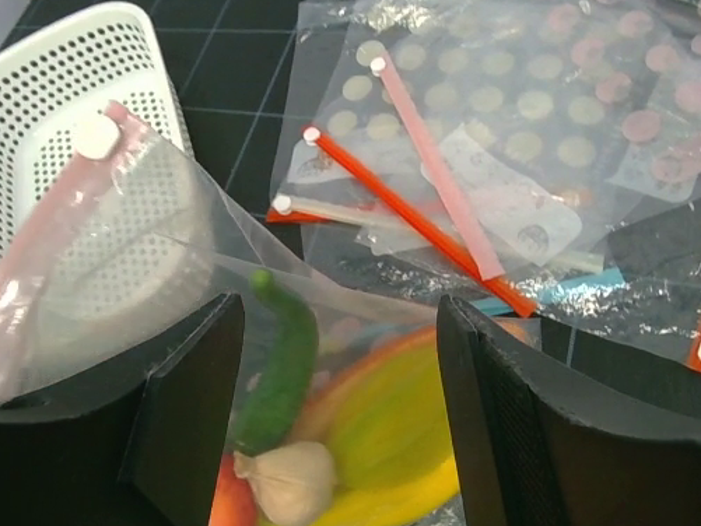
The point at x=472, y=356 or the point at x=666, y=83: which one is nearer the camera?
The point at x=472, y=356
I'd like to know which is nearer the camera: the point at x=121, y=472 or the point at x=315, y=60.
The point at x=121, y=472
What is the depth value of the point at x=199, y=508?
11.0 centimetres
